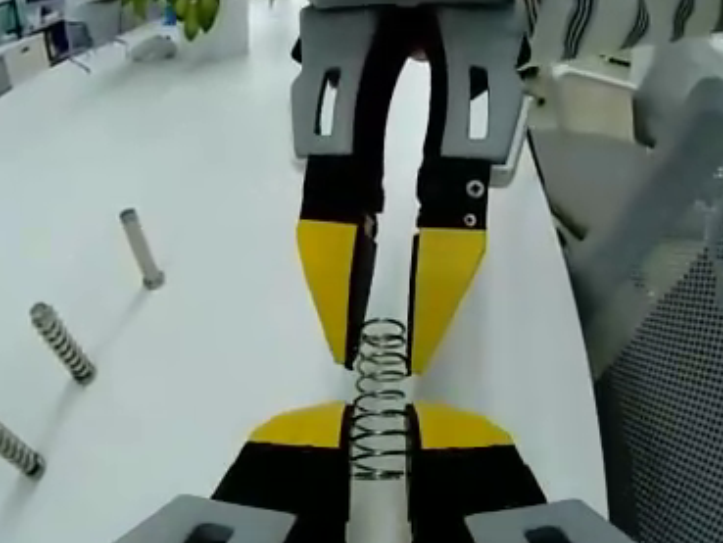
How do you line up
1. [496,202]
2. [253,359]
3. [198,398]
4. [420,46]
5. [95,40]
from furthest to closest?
[95,40], [496,202], [253,359], [198,398], [420,46]

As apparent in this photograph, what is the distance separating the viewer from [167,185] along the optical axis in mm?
356

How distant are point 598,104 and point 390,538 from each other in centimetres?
135.2

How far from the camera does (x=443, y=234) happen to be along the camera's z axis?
0.12 m

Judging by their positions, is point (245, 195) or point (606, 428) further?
point (245, 195)

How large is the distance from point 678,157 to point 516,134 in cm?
16.4

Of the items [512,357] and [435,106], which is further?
[512,357]

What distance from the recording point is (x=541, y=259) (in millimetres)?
277

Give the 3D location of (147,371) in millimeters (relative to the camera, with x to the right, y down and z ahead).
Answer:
(-123, 61, 213)

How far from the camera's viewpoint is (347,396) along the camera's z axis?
0.679 feet

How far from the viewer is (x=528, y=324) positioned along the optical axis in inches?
9.33

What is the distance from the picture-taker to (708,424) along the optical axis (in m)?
0.14

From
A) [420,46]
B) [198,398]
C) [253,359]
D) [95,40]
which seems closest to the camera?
[420,46]

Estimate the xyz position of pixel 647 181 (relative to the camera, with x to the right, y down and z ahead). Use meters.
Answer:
(0.182, -0.052, 0.213)

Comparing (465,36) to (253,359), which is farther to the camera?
(253,359)

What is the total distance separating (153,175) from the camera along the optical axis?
368 mm

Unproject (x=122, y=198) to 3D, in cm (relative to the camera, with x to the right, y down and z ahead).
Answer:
(-22.7, -6.1, 34.1)

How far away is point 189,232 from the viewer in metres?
0.30

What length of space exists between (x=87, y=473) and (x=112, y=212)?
24.1cm

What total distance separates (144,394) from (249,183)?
0.21 metres

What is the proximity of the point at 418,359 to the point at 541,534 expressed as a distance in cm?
7.4

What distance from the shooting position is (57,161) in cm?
40.3

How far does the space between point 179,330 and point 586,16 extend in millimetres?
304
